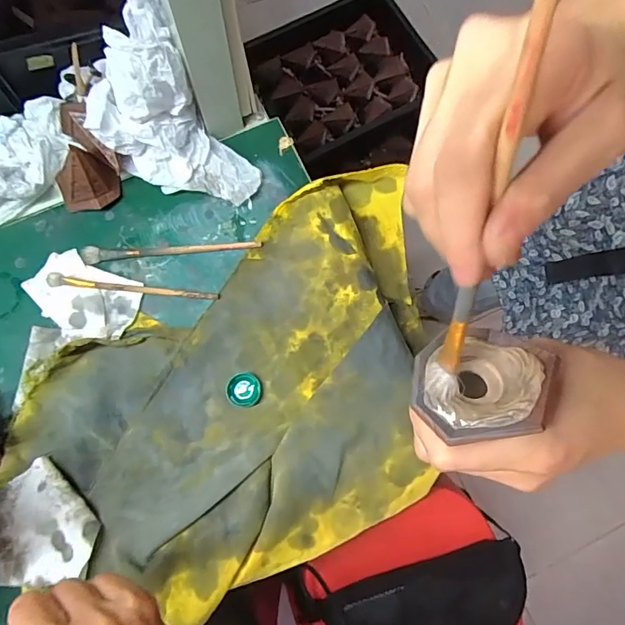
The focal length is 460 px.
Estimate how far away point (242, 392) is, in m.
0.44
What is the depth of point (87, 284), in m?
0.46
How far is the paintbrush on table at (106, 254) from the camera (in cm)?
47.7
